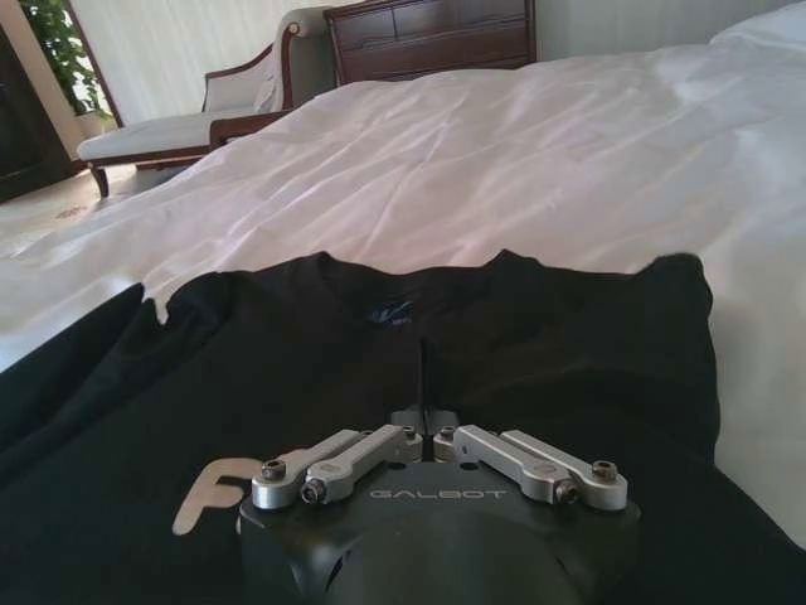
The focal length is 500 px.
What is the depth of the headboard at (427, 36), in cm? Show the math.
Physical size ≈ 114.3 cm
Opposite edges: (332, 43), (534, 29)
Apparent size = √((534 − 332)² + (43 − 29)²) = 202 px
Distance from the camera = focal length × physical size ÷ apparent size = 500 × 114.3 ÷ 202 = 282.9 cm
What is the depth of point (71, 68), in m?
4.723
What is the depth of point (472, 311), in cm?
36.0
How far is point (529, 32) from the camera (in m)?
2.611
